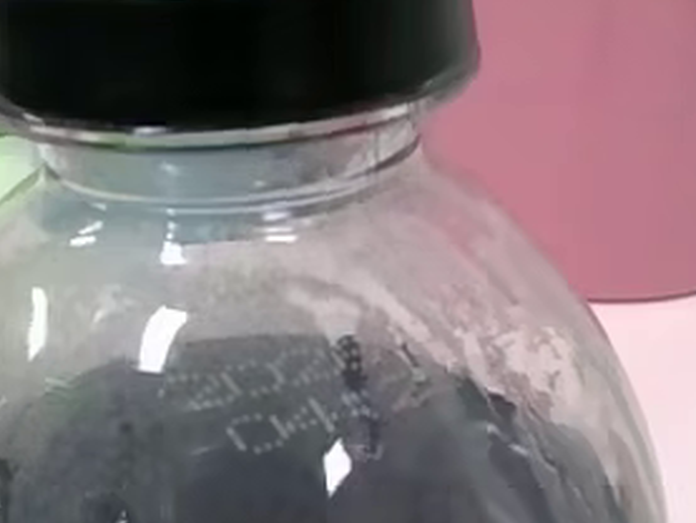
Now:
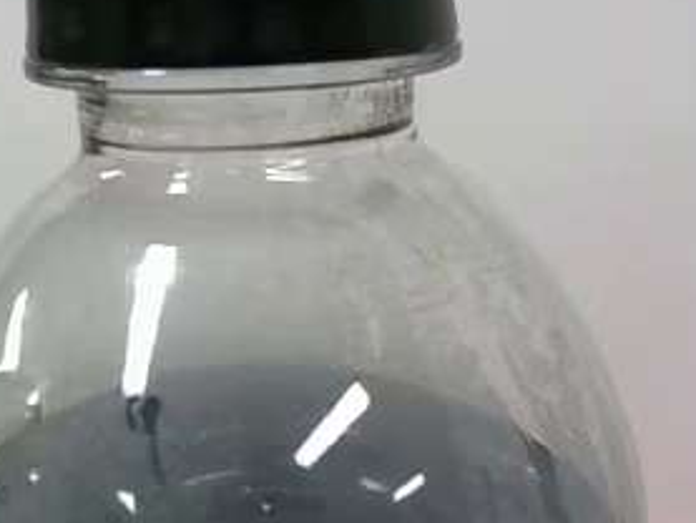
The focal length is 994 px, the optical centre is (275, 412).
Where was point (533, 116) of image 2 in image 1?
out of view
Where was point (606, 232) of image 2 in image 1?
out of view
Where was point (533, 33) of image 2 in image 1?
out of view
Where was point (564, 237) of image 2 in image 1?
out of view
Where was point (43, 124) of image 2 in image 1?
out of view
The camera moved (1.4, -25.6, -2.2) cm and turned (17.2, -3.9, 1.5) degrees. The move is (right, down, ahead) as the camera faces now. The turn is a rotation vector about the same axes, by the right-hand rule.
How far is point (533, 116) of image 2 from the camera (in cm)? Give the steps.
In image 1: out of view, so can't triangulate
Estimated depth ≈ 42.5 cm
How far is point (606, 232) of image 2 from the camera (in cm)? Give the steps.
In image 1: out of view, so can't triangulate
Estimated depth ≈ 42.3 cm
